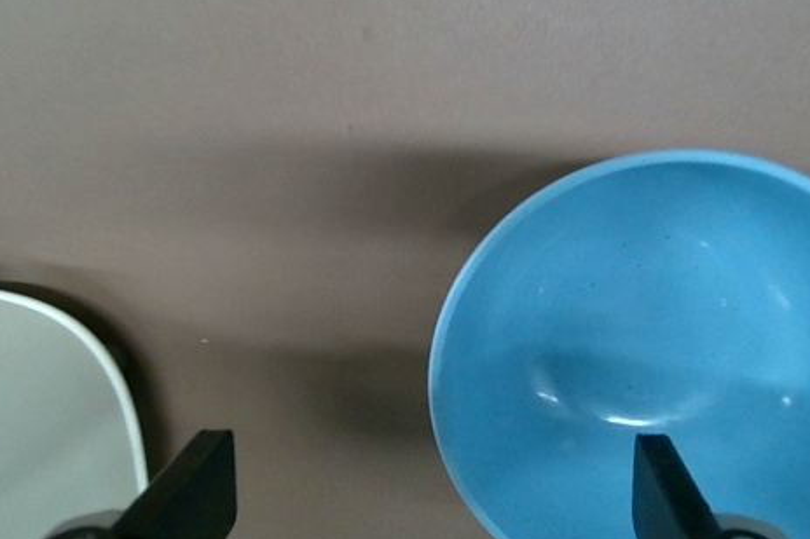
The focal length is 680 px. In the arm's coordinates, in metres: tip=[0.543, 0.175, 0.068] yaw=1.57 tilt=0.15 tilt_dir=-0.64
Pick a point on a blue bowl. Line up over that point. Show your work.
Blue bowl: pixel (697, 297)
Going straight down, the gripper lands at: (451, 396)
Offset right in the image ≈ 0.077 m
Offset up in the image ≈ 0.013 m
Image right, in the arm's axes = (cos(yaw), sin(yaw)) = (cos(1.57), sin(1.57)) = (0.001, 1.000)
Image up, in the arm's axes = (-sin(yaw), cos(yaw)) = (-1.000, 0.001)
Move = offset right · image right + offset up · image up = 0.077 · (0.001, 1.000) + 0.013 · (-1.000, 0.001) = (-0.013, 0.077) m
New position = tip + move = (0.543, 0.175) + (-0.013, 0.077) = (0.530, 0.252) m
Distance to move = √((-0.013)² + 0.077²) = 0.078 m
Lined up to begin with (within 0.02 m)? 0.078 ≥ 0.02, so no
